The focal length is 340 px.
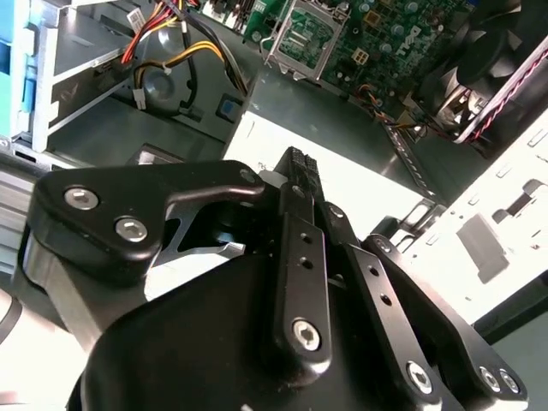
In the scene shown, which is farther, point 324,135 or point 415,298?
point 324,135

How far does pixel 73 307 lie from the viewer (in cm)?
7.1

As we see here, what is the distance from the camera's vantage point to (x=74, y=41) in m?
0.25

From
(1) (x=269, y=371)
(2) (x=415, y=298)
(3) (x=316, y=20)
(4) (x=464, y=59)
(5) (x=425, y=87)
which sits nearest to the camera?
(1) (x=269, y=371)

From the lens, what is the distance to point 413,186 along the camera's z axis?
0.23m

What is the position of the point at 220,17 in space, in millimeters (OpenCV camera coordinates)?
(-45, -162, 293)

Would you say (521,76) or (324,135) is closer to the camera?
(521,76)

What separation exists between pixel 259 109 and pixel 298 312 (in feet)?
0.53

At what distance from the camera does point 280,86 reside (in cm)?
26.7

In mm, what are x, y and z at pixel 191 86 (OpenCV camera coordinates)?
(-81, -118, 338)

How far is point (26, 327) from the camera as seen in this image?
398 mm

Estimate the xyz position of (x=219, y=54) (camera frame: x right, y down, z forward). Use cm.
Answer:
(-4.6, -12.9, 29.2)

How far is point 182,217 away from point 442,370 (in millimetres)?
84

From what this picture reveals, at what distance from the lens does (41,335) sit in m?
0.40

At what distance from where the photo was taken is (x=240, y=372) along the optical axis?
0.06 m

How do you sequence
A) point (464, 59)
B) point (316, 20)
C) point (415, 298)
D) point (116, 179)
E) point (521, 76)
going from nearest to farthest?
point (116, 179) < point (415, 298) < point (521, 76) < point (464, 59) < point (316, 20)

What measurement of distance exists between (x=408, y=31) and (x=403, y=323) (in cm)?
28.9

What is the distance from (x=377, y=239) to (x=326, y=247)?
26mm

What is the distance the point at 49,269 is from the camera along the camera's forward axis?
0.07m

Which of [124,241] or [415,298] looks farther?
[415,298]

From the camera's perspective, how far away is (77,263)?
0.235 feet

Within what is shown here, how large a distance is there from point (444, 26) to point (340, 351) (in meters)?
0.31
